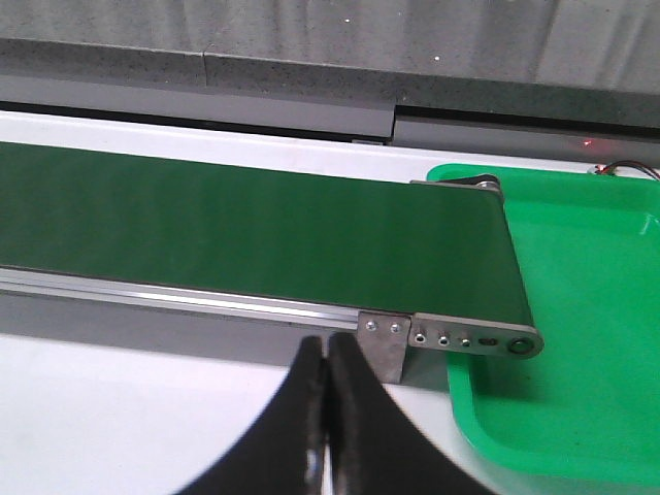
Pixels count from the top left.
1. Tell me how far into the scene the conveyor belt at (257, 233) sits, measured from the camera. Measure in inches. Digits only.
15
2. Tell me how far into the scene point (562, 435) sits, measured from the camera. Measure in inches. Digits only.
13
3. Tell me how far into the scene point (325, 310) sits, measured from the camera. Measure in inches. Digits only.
13
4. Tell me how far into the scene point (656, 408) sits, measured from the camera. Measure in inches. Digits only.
14
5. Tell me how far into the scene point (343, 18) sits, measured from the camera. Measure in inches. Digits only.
28
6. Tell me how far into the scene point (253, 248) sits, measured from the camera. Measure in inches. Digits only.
14
